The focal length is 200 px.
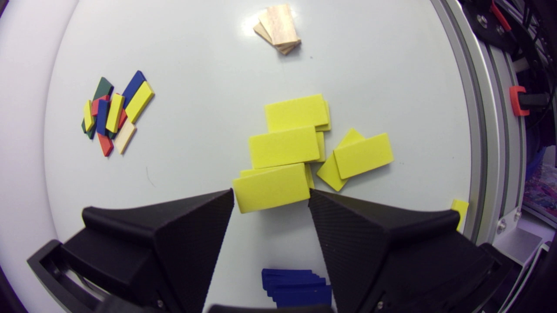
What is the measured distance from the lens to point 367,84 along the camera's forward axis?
0.134 meters

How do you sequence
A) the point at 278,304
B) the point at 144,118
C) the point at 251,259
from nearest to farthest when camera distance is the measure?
the point at 278,304 → the point at 251,259 → the point at 144,118

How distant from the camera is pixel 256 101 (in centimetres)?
15.0

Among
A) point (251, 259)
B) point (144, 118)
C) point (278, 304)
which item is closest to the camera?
point (278, 304)

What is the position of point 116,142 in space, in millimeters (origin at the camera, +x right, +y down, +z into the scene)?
(-176, 0, 177)

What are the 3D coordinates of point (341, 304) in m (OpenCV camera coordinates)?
(0.036, 0.081, 0.070)

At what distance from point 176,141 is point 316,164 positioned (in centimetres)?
12.1

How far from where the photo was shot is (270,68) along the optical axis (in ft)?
0.487

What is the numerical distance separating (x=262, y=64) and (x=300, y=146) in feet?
0.245

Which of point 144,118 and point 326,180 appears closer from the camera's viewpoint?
point 326,180

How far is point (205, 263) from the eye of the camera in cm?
8.2

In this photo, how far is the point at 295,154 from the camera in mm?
121

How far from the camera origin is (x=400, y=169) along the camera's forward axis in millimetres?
127

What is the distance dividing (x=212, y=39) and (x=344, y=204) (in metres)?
0.169

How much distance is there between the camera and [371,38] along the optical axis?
0.434 feet

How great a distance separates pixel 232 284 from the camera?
5.93 inches

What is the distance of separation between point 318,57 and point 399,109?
0.075m

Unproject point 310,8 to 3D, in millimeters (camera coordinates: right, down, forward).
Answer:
(36, -118, 143)

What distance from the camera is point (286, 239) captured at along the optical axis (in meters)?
0.143

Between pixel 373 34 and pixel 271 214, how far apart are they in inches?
6.69

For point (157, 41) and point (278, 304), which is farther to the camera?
point (157, 41)

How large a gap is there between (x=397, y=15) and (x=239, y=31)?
0.487 ft

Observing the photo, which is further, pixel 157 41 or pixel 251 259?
pixel 157 41
